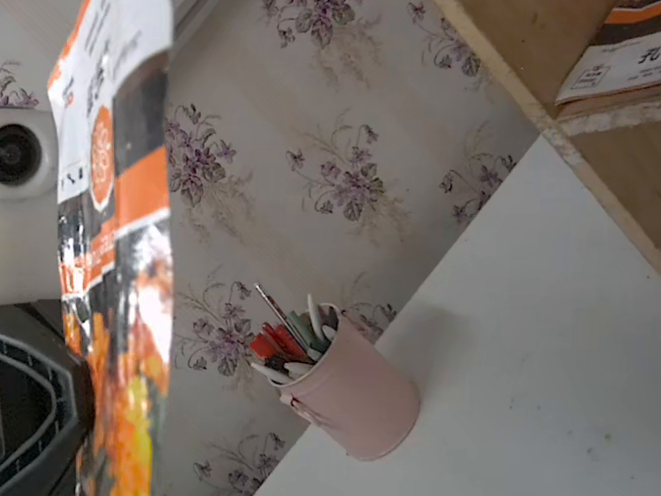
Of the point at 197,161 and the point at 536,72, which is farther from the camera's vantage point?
the point at 197,161

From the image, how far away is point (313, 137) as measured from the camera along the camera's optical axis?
80.8 cm

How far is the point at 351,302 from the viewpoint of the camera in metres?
0.856

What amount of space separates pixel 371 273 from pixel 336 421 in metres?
0.255

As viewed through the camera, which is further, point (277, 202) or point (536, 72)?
point (277, 202)

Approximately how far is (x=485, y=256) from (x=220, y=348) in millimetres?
300

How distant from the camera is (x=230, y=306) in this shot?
0.786 meters

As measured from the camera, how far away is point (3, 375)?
20.6cm

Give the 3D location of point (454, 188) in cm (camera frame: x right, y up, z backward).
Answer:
(13.9, 6.8, -90.0)

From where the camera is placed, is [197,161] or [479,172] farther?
[479,172]

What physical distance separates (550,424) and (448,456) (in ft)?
0.280

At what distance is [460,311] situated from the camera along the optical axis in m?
0.736

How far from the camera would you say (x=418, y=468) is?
2.062ft

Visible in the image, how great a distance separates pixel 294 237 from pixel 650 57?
0.472 metres

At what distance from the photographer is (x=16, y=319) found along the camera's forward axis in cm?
21.0

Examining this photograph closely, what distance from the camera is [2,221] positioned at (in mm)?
225

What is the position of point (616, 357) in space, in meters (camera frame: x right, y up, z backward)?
(0.201, -0.077, -0.584)
